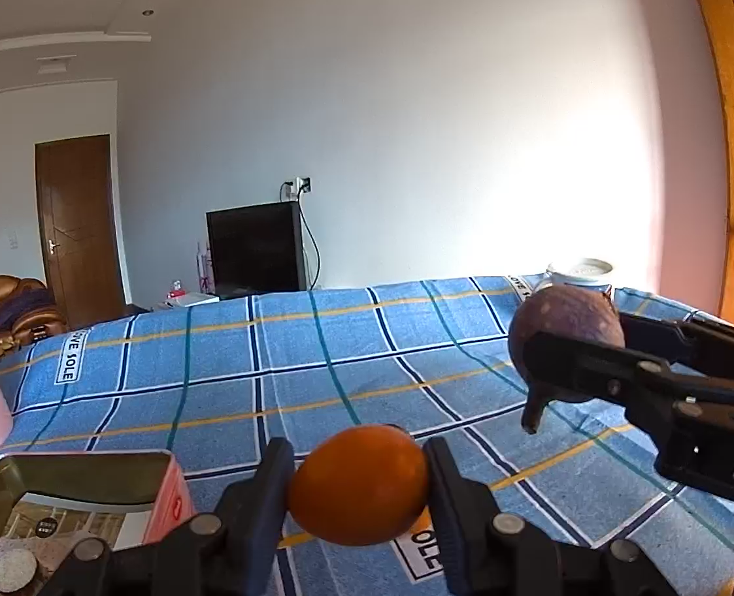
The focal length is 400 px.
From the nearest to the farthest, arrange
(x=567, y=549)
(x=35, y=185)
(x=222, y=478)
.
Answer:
1. (x=567, y=549)
2. (x=222, y=478)
3. (x=35, y=185)

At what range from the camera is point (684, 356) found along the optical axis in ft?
0.431

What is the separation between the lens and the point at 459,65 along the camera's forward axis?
123.5cm

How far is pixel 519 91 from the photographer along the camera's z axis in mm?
1132

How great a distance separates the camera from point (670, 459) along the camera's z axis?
0.071m

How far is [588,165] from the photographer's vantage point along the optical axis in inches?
41.53

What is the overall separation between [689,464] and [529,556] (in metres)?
0.049

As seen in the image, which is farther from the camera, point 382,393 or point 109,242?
point 109,242

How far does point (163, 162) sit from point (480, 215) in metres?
2.637

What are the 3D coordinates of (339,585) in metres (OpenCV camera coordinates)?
(-0.013, 0.137, 0.155)

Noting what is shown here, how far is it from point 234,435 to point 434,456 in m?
0.237

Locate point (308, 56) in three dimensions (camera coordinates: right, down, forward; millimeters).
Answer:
(-268, -1172, 1654)

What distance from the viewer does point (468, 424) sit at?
0.982 feet

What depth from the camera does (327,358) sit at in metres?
0.433

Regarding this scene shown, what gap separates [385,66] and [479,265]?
87.7 cm

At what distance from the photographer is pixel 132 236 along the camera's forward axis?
3.591m

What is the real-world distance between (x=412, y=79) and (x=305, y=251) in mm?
935

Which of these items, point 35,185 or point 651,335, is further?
point 35,185

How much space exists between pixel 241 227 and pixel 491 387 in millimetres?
1784

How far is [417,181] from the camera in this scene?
1.464 m

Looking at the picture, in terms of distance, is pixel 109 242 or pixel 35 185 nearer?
pixel 35 185

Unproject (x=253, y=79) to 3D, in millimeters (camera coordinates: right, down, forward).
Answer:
(-614, -1241, 1930)

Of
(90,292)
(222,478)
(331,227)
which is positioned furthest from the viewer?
(90,292)
